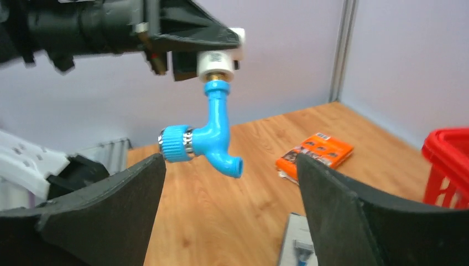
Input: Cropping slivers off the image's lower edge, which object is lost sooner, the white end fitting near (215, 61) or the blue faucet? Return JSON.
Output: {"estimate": "the blue faucet"}
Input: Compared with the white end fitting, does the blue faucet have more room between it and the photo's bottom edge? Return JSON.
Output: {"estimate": "no"}
